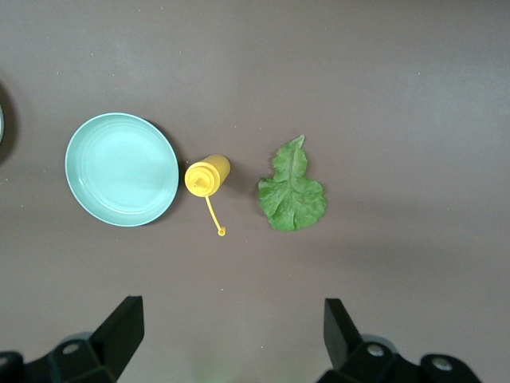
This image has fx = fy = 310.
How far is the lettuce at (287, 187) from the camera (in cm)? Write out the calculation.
Physical size ≈ 14.2 cm
Edges: (275, 154), (303, 227)
Size in pixels = √((303 - 275)² + (227 - 154)²) = 78 px
Distance from the camera = focal length × physical size / size in pixels = 310 × 14.2 / 78 = 56.4 cm
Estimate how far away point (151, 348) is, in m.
0.639
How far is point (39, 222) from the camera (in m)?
0.581
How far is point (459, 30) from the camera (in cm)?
49.1
